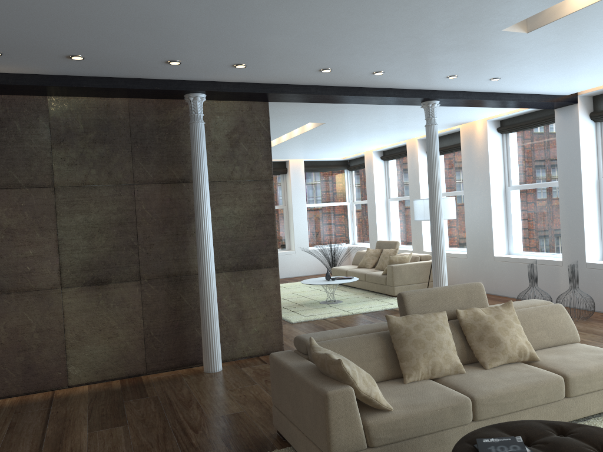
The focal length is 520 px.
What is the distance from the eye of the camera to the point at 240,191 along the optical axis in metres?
5.87

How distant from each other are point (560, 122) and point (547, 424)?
585 cm

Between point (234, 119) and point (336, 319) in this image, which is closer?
point (234, 119)

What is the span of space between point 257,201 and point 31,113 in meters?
2.43

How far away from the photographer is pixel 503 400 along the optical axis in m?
3.35

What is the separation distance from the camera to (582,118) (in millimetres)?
7272

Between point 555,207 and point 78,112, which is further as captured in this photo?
point 555,207

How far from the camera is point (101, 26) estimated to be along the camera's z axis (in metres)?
3.70

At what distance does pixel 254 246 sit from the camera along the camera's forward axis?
19.4 feet

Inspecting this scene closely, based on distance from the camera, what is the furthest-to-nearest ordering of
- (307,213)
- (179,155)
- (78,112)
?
(307,213)
(179,155)
(78,112)

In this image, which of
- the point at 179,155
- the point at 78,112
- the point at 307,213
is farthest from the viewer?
the point at 307,213

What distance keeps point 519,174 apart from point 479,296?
5.32m

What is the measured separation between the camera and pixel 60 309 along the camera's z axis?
17.0ft

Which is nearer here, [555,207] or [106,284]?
[106,284]

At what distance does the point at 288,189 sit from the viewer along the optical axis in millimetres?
13556

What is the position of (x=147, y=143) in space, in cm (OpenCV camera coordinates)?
(-162, -86, 549)

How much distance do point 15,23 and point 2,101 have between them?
1.72m

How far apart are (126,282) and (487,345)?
3.56 meters

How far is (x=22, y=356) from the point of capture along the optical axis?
505 cm

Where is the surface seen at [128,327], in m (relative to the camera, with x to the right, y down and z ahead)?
(-1.79, 1.05, 5.42)

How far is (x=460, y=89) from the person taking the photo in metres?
6.41

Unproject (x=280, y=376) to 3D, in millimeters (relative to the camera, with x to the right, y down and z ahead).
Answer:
(-143, 1036, 3582)

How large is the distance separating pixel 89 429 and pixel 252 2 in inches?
134
